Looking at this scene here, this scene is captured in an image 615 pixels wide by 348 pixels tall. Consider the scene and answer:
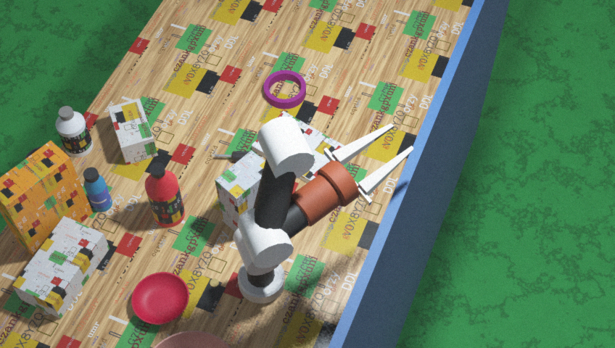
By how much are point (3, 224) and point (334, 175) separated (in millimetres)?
1803

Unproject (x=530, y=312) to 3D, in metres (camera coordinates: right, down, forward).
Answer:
(0.693, 0.432, 2.691)

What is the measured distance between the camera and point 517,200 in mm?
2920

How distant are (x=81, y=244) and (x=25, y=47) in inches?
72.29

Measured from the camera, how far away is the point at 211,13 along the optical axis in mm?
2162

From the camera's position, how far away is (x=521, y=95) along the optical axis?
3.17 metres

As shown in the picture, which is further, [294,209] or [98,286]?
[98,286]

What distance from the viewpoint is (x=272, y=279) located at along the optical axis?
169.9cm

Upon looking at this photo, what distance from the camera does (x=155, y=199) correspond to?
173.0cm

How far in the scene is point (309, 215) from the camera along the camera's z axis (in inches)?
56.22

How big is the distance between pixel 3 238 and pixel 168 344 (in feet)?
1.50

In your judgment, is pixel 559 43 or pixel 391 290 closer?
pixel 391 290

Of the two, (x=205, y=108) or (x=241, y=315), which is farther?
(x=205, y=108)

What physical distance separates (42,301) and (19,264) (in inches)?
5.72

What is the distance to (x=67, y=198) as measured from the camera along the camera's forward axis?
1.74 metres

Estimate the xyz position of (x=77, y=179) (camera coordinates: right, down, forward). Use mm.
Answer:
(-458, 11, 1728)

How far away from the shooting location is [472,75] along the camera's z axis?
6.996 feet

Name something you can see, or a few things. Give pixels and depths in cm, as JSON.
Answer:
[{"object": "bottle", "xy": [97, 190], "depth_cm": 177.4}]
